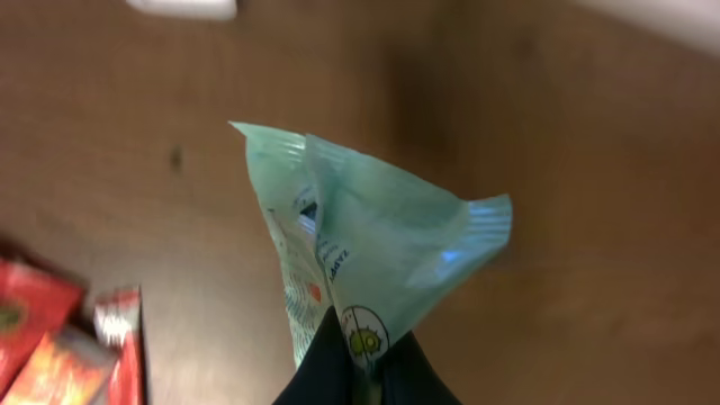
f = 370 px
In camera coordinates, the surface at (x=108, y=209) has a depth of 12 in.
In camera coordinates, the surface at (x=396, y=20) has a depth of 14 in.
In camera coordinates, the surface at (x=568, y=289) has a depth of 15 in.
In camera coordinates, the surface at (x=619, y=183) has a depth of 16 in.
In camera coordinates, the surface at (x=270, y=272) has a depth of 13 in.
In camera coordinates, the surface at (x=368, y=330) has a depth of 3 in.
